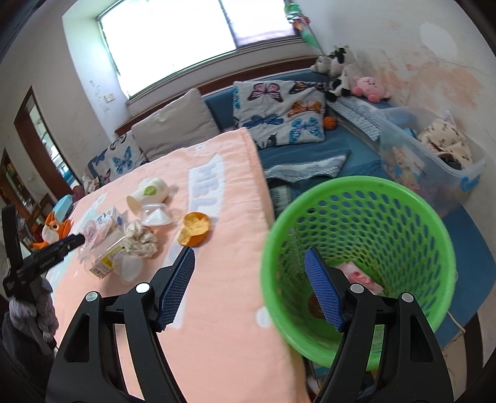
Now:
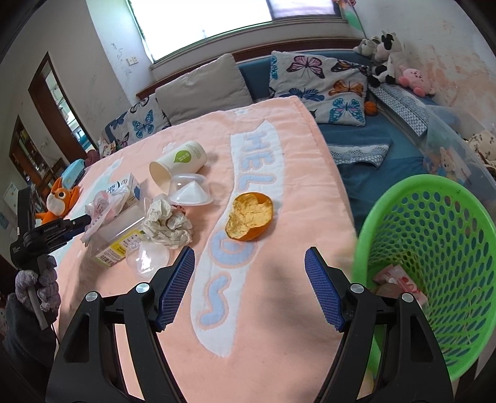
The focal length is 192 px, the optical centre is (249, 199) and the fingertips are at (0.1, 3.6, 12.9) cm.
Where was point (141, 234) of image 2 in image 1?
[123, 249]
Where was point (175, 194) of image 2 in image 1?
[145, 218]
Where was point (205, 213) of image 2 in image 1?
[167, 231]
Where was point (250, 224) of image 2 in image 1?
[193, 234]
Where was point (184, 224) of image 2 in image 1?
[151, 238]
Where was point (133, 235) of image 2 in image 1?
[117, 250]
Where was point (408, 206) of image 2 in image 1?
[331, 208]
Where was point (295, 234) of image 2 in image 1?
[224, 238]
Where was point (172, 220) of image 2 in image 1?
[143, 236]
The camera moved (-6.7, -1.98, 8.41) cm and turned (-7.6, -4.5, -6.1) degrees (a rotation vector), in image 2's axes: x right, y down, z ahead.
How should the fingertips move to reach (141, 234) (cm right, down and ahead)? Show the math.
Same point in image 1: (123, 249)
Lens distortion: too large to triangulate
Depth by eye ≈ 22.7 cm
Right of the camera ≈ -14.6 cm
Down from the camera ≈ 4.7 cm
Offset = (right, down, depth) - fingertips = (-14.6, 4.7, 22.7) - (0.1, 3.6, 12.9) = (-14.7, 1.1, 9.8) cm
If I closed now, would that point be between the fingertips? no
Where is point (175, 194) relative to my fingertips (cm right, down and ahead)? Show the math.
Same point in image 1: (145, 218)
Lens distortion: too large to triangulate
Depth by eye ≈ 23.8 cm
Right of the camera ≈ -9.7 cm
Down from the camera ≈ -0.7 cm
Offset = (right, down, depth) - fingertips = (-9.7, -0.7, 23.8) - (0.1, 3.6, 12.9) = (-9.8, -4.3, 10.9) cm
If I closed now, would that point be between the fingertips? no
